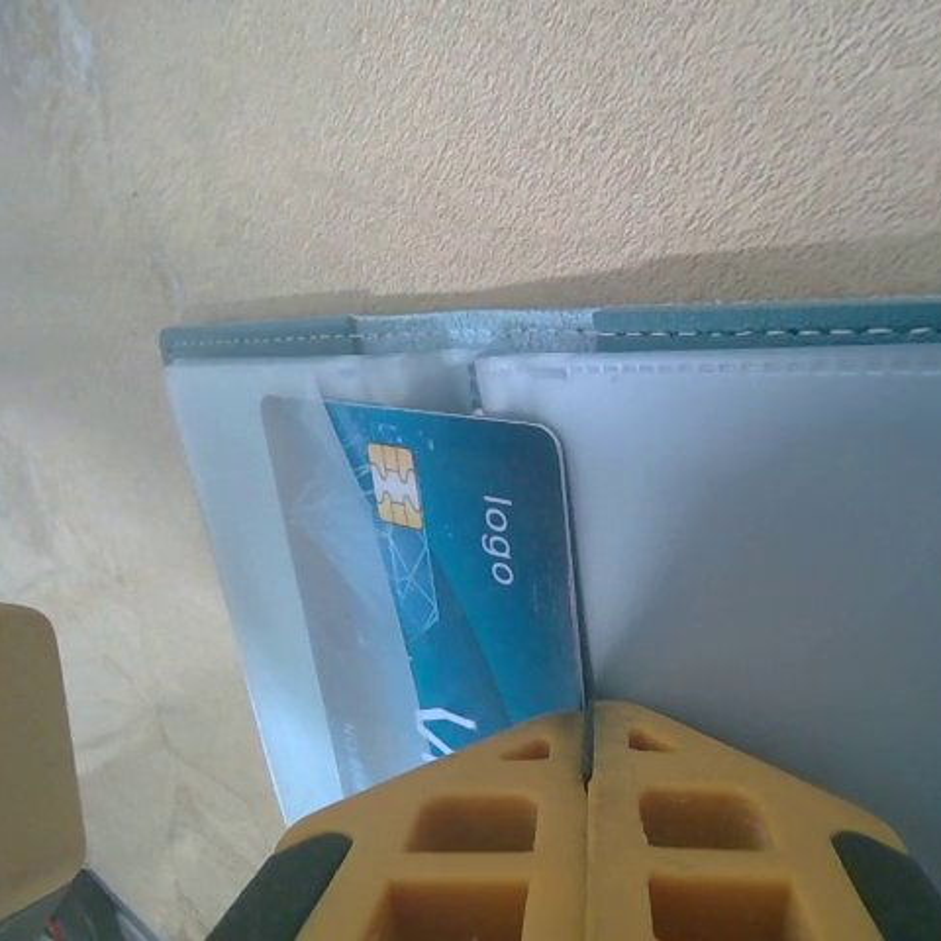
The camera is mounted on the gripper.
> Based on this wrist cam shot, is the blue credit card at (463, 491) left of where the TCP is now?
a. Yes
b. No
a. Yes
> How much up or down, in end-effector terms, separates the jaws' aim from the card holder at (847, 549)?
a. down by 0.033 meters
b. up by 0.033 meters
b. up by 0.033 meters
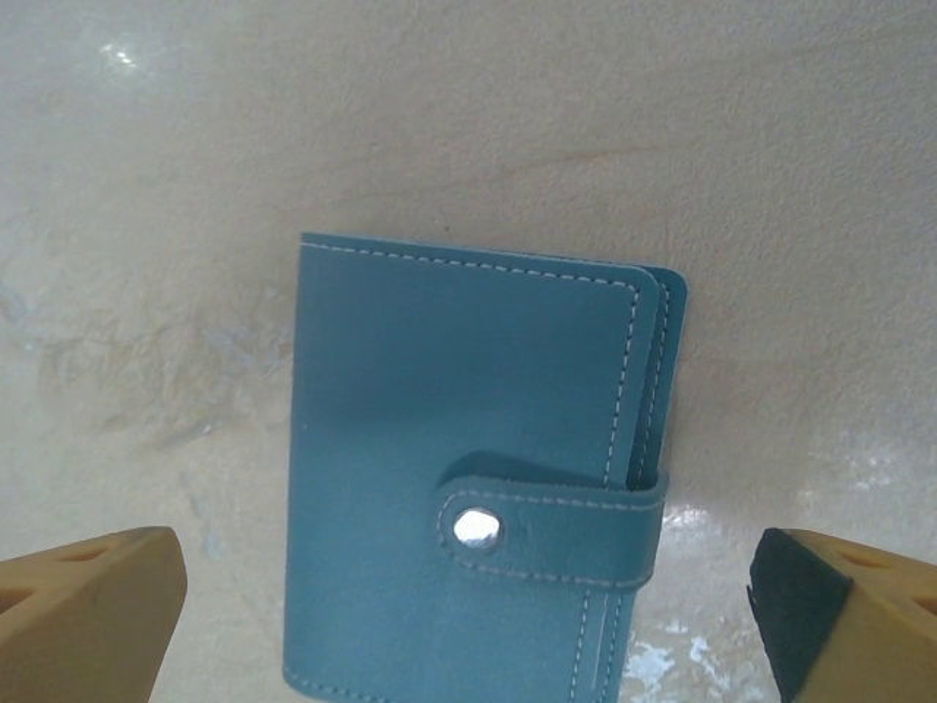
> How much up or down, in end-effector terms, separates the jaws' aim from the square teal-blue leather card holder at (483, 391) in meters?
Up by 0.017 meters
